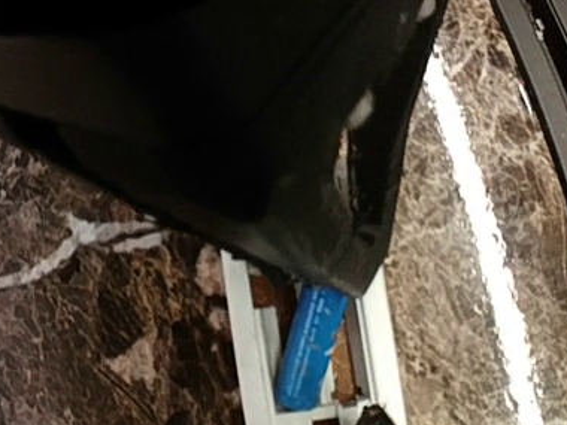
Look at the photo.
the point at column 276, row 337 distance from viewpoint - 4.6 in
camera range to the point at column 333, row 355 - 4.5 in
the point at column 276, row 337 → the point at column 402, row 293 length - 1.4 in
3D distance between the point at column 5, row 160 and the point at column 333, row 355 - 4.6 in
